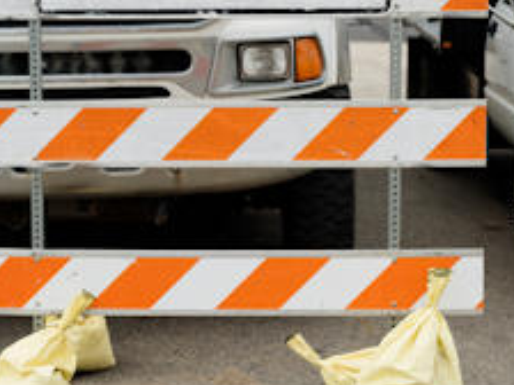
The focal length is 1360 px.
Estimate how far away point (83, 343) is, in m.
5.078
